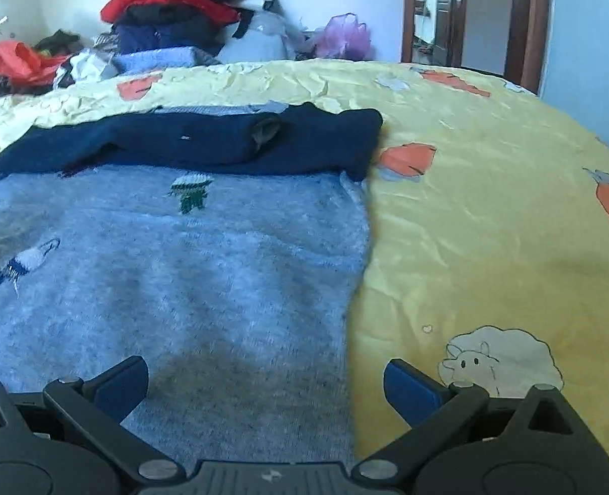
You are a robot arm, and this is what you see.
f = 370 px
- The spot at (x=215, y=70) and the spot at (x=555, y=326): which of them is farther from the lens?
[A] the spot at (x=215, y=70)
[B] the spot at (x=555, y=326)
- A
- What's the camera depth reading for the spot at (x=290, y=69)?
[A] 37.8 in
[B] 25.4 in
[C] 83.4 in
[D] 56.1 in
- B
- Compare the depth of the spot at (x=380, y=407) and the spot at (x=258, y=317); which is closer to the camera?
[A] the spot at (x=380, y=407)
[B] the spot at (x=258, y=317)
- A
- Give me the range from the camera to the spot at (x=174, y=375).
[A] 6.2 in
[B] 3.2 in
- A
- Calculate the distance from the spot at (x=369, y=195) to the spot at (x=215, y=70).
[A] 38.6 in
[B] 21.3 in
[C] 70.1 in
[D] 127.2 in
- B
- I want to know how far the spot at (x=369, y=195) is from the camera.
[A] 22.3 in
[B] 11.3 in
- B
